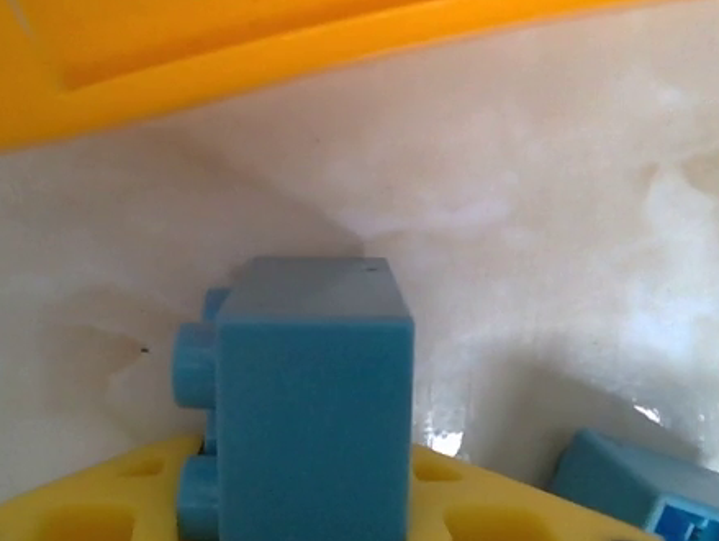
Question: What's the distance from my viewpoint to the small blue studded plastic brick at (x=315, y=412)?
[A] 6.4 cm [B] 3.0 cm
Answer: A

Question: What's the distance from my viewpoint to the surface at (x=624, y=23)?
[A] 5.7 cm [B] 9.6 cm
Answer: B

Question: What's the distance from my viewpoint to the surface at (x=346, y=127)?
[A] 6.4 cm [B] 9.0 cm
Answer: B

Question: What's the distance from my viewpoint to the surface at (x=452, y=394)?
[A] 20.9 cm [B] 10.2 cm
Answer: B

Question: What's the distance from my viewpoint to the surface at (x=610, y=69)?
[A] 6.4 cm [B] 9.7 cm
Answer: B

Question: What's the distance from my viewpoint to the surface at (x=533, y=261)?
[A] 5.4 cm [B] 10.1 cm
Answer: B

